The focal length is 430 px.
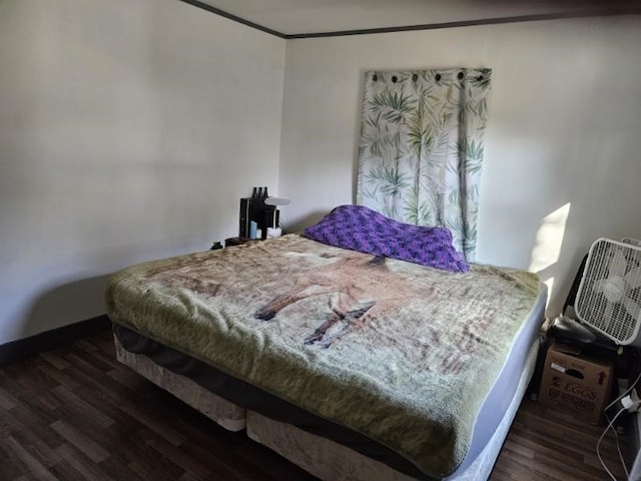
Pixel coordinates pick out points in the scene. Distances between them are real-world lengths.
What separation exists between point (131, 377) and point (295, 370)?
4.31 ft

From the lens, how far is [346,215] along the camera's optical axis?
3406mm

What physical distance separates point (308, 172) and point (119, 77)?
5.72 ft

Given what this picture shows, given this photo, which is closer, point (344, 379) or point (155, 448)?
point (344, 379)

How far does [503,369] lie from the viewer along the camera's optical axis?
1674 millimetres

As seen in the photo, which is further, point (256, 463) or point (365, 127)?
point (365, 127)

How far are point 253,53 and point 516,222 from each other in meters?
2.53

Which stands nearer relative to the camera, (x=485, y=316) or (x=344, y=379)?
(x=344, y=379)

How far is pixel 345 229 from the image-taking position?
3.31 meters

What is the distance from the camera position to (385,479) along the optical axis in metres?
1.42

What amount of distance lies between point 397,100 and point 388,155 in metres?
0.43

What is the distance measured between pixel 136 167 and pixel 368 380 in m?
2.28

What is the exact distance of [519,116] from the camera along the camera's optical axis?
9.60 feet

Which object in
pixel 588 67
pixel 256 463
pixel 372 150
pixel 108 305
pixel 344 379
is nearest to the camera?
pixel 344 379

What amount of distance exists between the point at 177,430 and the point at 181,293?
63cm

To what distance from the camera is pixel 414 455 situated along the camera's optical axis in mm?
1273

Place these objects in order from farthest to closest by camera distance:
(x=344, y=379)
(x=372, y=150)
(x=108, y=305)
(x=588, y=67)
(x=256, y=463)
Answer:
(x=372, y=150) > (x=588, y=67) > (x=108, y=305) > (x=256, y=463) > (x=344, y=379)

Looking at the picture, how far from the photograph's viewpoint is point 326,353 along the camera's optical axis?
5.27ft

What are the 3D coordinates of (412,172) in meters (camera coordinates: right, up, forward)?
(0.72, 0.53, 3.34)

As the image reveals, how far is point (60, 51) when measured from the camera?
95.4 inches

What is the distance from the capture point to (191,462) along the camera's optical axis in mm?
1796

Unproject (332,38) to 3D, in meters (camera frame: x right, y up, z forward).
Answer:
(0.10, 1.73, 3.66)

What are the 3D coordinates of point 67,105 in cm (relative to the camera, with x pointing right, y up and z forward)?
(-148, 79, 250)
